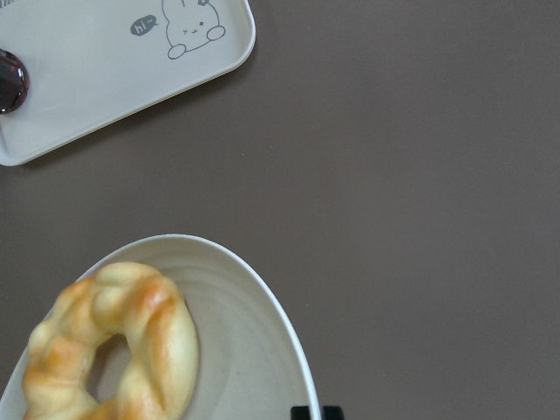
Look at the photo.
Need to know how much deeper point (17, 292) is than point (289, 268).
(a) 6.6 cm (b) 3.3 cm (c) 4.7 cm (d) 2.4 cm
(a) 6.6 cm
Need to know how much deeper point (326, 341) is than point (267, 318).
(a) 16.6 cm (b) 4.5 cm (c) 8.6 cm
(a) 16.6 cm
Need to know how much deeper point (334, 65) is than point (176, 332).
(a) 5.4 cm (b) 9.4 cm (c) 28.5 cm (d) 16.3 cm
(d) 16.3 cm
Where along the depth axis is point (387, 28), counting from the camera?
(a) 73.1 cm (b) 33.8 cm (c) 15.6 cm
(b) 33.8 cm
